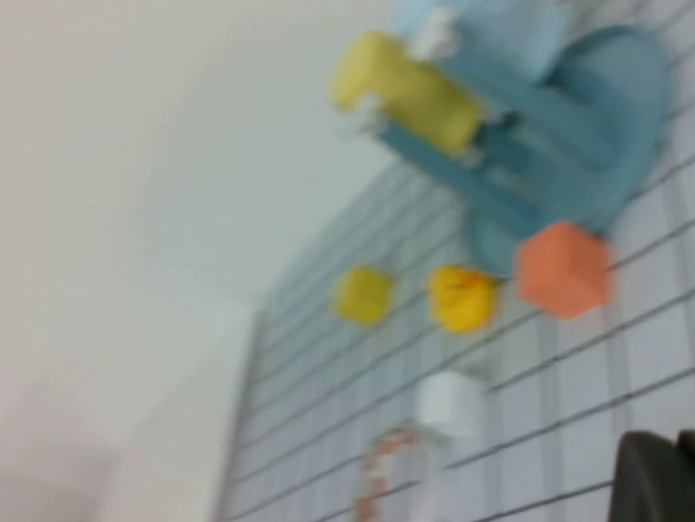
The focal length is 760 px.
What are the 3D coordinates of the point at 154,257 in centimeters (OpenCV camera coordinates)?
(-20.2, -0.4, 80.6)

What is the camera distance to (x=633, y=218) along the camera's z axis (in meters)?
0.364

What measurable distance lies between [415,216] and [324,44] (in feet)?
0.487

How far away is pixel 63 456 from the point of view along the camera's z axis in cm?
122.2

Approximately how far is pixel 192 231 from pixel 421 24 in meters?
0.446

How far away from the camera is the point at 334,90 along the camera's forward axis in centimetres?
44.1

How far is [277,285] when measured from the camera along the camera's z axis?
0.789m

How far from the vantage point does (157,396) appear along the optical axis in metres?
1.028

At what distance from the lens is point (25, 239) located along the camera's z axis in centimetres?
81.2

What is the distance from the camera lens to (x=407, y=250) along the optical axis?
0.556 m

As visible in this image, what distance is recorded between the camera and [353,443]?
0.511m

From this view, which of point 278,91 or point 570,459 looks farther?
point 278,91

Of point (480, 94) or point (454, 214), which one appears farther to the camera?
point (454, 214)

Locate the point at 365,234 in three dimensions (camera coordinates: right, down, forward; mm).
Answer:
(15, -22, 636)

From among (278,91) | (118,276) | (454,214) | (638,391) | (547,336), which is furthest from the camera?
(118,276)

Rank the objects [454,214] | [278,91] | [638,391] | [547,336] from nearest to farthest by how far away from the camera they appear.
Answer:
[638,391] → [547,336] → [454,214] → [278,91]

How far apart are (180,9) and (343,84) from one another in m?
0.211

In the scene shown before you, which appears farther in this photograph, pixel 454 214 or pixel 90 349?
pixel 90 349

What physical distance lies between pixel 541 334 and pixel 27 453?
1.079 meters

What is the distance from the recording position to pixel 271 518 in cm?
57.3

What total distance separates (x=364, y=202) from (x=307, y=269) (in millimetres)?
98

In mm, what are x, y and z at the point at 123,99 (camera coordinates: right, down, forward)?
(-188, -136, 649)

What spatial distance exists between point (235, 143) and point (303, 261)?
0.135m
